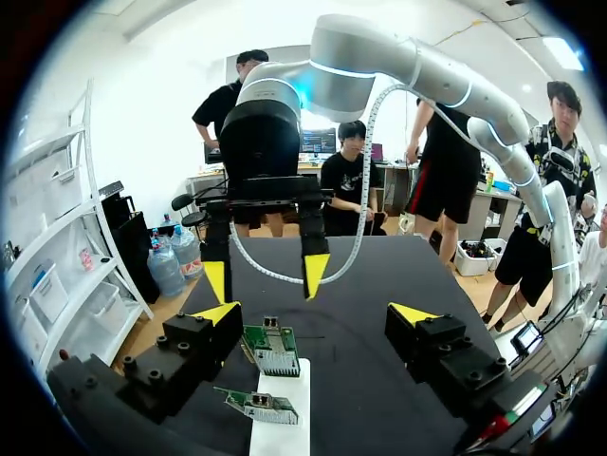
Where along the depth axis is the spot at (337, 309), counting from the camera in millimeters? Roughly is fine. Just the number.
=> 388
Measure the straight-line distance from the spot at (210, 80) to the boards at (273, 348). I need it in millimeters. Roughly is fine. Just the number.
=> 3607
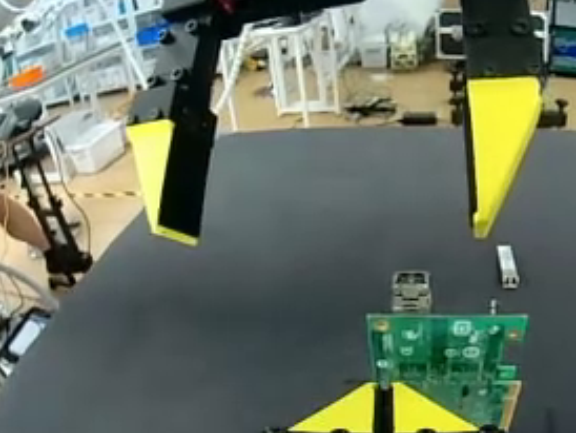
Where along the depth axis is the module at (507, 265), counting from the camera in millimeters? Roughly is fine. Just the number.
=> 369
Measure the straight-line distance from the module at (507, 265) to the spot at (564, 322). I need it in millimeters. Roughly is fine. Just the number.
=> 82
